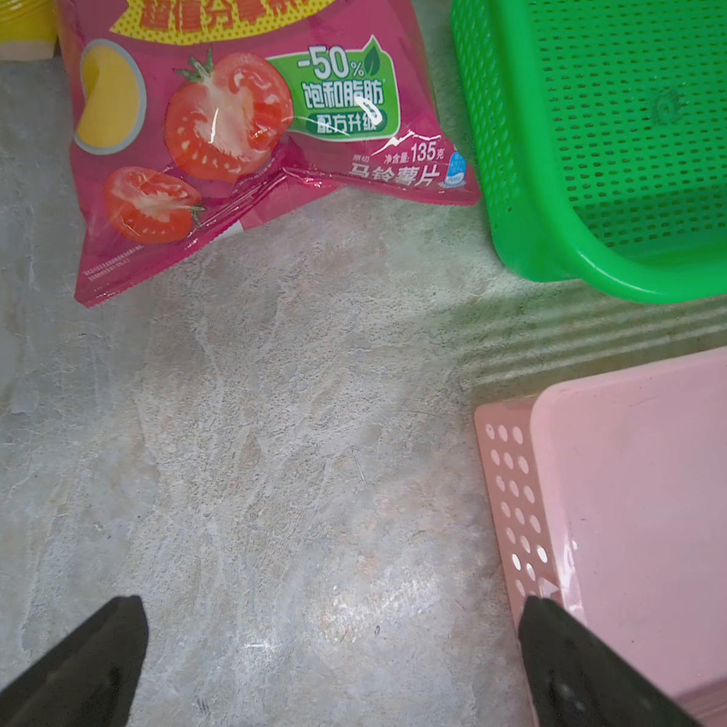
Give the along-axis distance from the fingertip plane to the magenta tomato bag at pixel (234,144). No need to be exact.
That'd be 13 cm.

I'm the arm. In my wrist camera, how far is the magenta tomato bag at pixel (234,144) above or below where I'm pointing? No need to be exact.
The magenta tomato bag at pixel (234,144) is 9 cm up.

